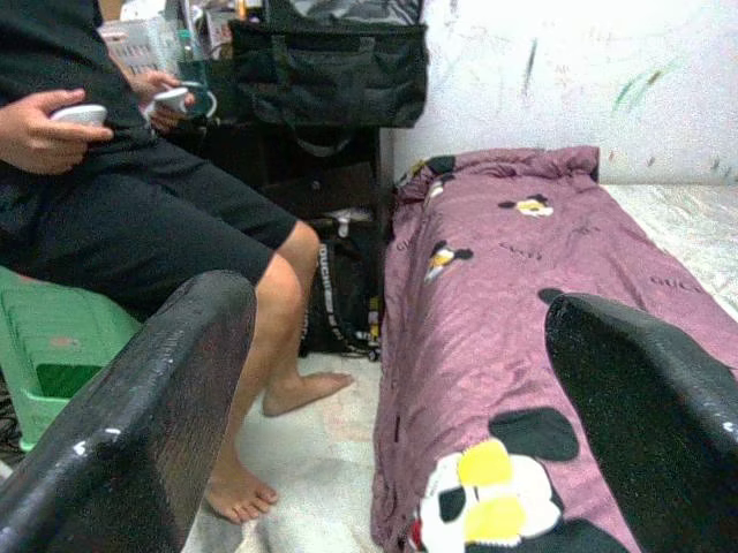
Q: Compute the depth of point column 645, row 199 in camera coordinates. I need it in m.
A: around 1.308 m
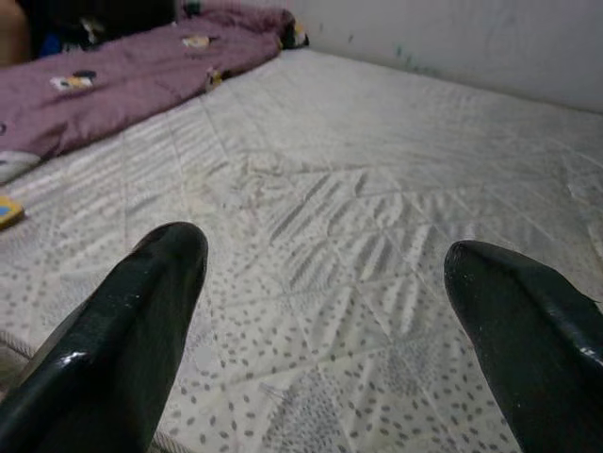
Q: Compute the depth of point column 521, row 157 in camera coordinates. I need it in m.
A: around 0.896 m
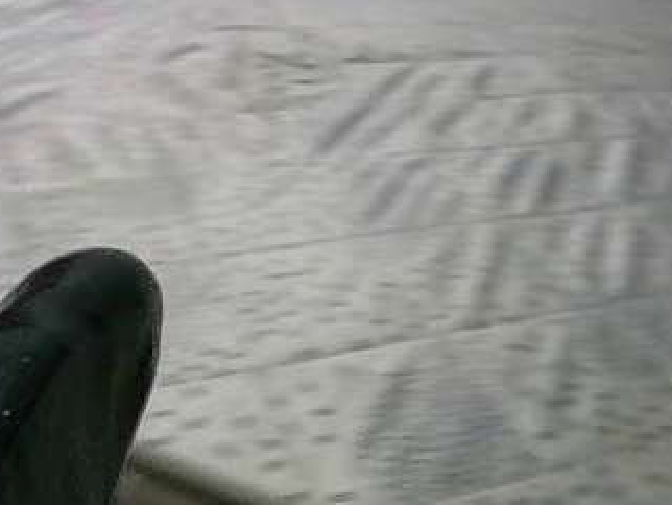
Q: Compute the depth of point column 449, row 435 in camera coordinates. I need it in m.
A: around 0.381 m
